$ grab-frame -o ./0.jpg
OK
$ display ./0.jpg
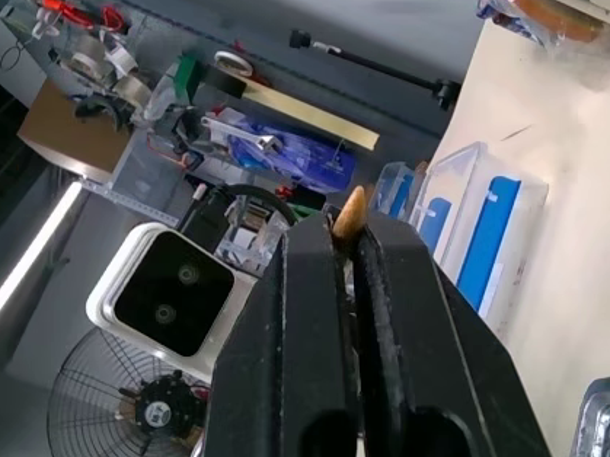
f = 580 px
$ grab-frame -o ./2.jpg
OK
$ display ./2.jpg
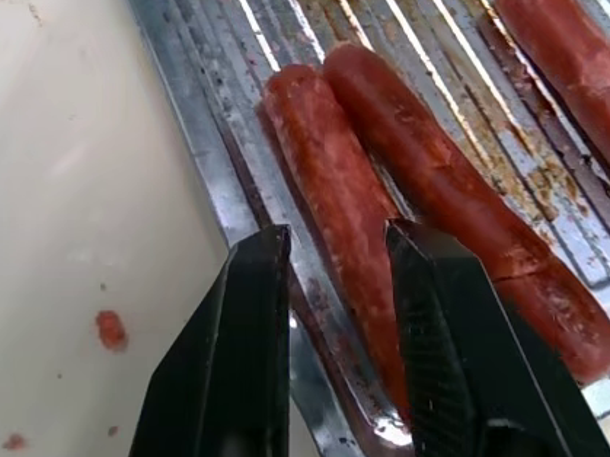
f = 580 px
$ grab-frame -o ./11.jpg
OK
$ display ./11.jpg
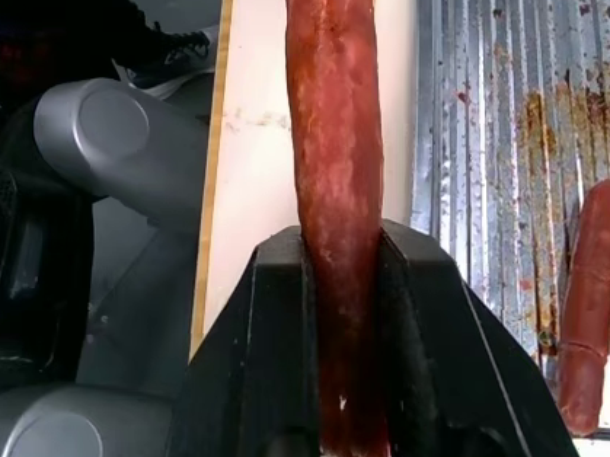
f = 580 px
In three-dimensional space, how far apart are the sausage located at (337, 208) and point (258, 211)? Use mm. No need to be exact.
169 mm.

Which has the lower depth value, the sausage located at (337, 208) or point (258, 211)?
The sausage located at (337, 208).

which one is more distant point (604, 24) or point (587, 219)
Point (604, 24).

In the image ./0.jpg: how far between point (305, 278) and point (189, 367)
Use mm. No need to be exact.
180 mm.

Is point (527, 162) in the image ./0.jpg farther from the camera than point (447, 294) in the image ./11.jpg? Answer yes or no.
Yes.

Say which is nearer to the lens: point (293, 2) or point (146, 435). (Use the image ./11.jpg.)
Point (293, 2).

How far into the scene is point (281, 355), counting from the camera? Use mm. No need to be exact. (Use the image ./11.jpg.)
63 mm.

